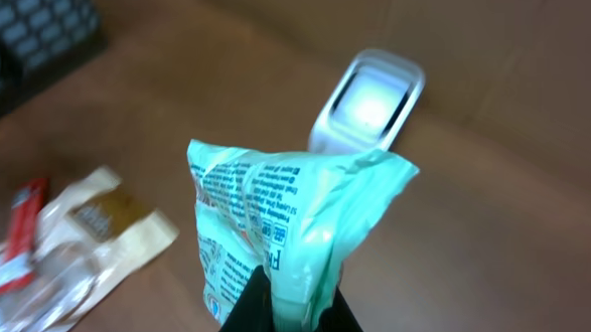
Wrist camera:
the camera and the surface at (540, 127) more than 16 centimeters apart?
Yes.
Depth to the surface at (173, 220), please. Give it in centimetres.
39.9 centimeters.
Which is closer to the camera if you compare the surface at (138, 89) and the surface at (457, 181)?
The surface at (457, 181).
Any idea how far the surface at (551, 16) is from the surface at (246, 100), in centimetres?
38.1 centimeters.
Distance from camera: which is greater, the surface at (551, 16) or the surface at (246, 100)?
The surface at (246, 100).
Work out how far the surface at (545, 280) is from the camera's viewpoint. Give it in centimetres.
35.3 centimeters.
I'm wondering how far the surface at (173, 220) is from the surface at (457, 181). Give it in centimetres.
36.4 centimeters.
